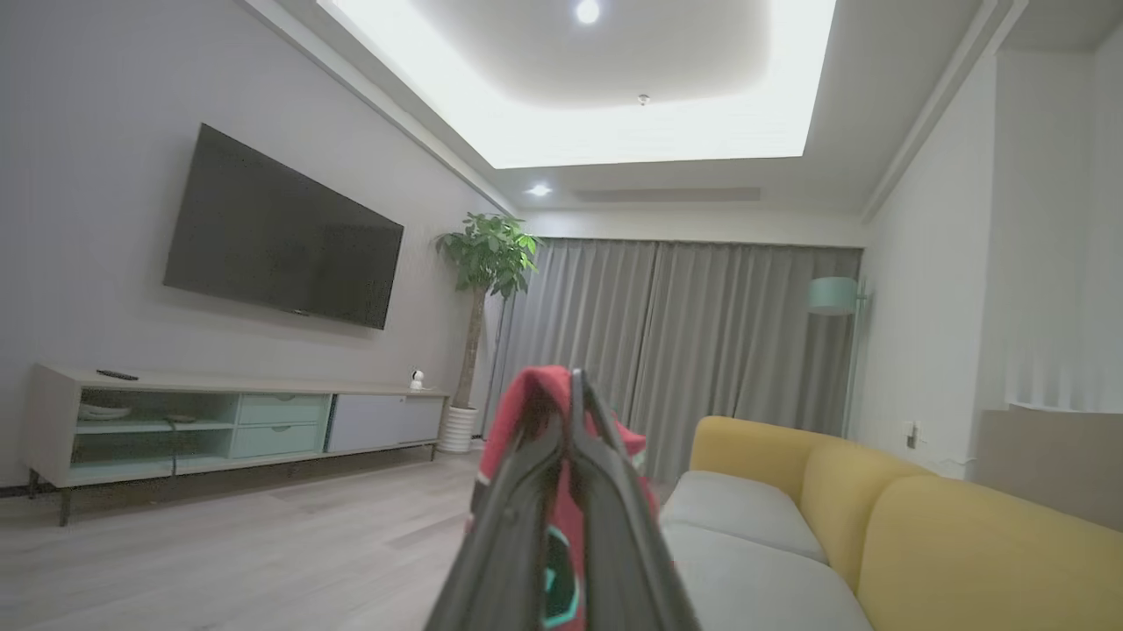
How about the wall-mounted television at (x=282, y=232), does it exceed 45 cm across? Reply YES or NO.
YES.

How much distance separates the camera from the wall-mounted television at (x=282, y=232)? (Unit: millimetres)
Roughly 2196 mm.

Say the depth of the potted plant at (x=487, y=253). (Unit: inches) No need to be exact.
Roughly 134 in.

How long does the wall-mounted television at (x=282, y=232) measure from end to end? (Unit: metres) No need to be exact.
Roughly 1.20 m.

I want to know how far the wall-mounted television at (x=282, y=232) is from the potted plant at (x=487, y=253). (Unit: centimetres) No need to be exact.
Roughly 149 cm.

